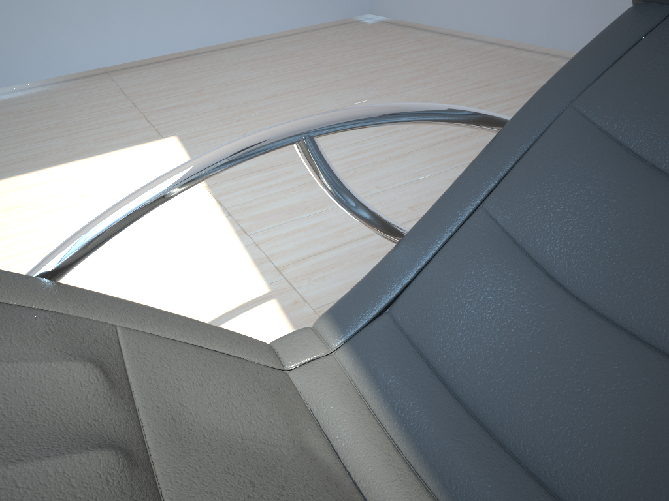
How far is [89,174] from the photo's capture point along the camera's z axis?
2.57 metres

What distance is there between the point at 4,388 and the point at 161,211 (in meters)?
1.72

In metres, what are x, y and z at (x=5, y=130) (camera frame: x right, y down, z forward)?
(-1.88, -0.69, 3.31)

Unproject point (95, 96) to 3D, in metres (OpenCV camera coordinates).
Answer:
(-1.56, -1.00, 3.78)

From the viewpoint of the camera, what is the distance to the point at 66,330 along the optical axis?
0.60m

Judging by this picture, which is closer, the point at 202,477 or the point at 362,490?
the point at 202,477

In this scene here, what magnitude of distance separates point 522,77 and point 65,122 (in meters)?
2.58

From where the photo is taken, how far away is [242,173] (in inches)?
94.5

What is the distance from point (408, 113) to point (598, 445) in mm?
500

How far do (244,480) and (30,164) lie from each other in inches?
105

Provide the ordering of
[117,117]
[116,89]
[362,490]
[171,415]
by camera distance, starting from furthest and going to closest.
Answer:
[116,89]
[117,117]
[362,490]
[171,415]

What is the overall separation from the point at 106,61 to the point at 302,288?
3.53 meters

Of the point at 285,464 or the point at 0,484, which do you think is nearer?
the point at 0,484

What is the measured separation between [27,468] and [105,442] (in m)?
0.07

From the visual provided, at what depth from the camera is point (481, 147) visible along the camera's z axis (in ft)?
7.77

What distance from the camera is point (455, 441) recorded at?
0.68 m

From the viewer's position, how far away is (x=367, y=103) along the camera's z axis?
120 inches

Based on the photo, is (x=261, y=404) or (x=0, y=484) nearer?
(x=0, y=484)

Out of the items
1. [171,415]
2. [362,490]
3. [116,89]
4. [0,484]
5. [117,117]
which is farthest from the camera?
[116,89]

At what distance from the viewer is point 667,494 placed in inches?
20.9

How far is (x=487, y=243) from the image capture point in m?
0.80

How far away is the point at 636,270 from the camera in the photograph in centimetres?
68

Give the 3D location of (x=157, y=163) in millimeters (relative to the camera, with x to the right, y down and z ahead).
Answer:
(-797, -392, 2605)
